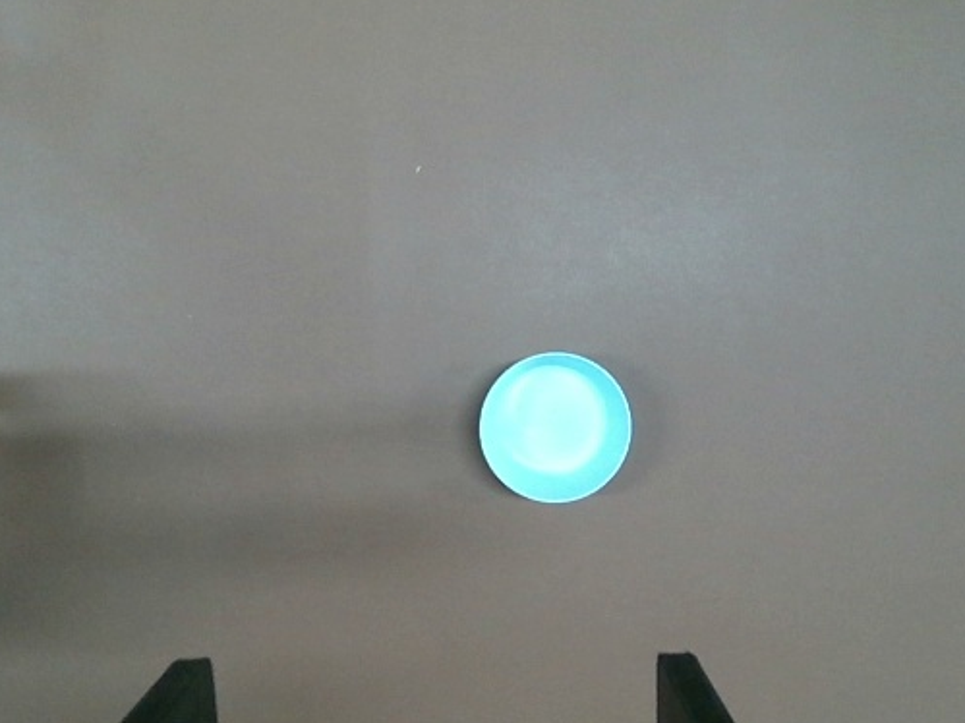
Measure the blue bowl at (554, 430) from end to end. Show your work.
Physical size ≈ 12.4 cm
Edges: (478, 428), (631, 428)
Size in pixels = 631 - 478 = 153 px
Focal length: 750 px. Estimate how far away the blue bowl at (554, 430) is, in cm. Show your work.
Depth = focal length · physical size / size in pixels = 750 · 12.4 / 153 = 60.8 cm
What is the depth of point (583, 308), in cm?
62.6
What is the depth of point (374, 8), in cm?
60.0
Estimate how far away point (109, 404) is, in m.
0.642
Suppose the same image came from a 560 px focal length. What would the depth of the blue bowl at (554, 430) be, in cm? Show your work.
Depth = focal length · physical size / size in pixels = 560 · 12.4 / 153 = 45.4 cm
